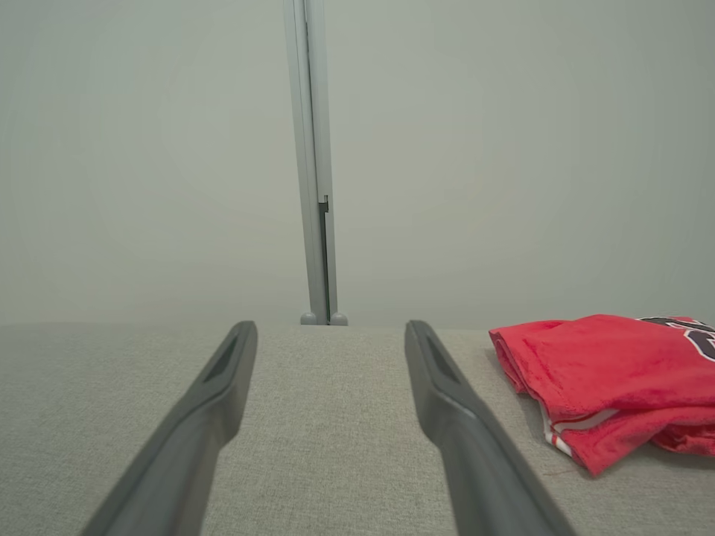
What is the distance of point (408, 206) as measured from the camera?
2.464ft

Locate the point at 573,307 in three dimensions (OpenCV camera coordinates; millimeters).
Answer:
(429, 80, 764)

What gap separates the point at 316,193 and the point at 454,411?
2.391ft

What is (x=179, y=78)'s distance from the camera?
0.720 m

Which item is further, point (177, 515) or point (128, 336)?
point (128, 336)

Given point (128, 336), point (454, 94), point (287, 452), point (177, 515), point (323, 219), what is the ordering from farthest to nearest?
point (323, 219) → point (454, 94) → point (128, 336) → point (287, 452) → point (177, 515)

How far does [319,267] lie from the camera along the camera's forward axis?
0.820 m

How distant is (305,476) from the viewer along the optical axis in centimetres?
24.0

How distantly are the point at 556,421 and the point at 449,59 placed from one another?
61.2 cm

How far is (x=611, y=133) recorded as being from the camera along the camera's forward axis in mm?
668

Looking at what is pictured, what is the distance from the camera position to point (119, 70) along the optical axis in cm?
71.9

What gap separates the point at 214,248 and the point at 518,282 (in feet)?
2.131

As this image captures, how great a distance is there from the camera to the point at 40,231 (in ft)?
2.691

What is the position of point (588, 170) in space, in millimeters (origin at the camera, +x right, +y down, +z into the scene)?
(403, -169, 690)

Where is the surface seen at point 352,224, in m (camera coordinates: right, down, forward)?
(-0.012, -0.091, 0.777)

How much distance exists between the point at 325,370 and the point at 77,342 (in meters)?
0.351

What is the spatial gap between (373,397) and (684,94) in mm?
714

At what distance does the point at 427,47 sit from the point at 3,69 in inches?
34.08

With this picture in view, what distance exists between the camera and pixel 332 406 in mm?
314

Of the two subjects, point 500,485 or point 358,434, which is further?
point 358,434

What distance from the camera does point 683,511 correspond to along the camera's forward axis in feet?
0.731

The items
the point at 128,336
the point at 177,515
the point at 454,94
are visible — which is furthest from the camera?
the point at 454,94

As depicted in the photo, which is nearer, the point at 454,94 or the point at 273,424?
the point at 273,424
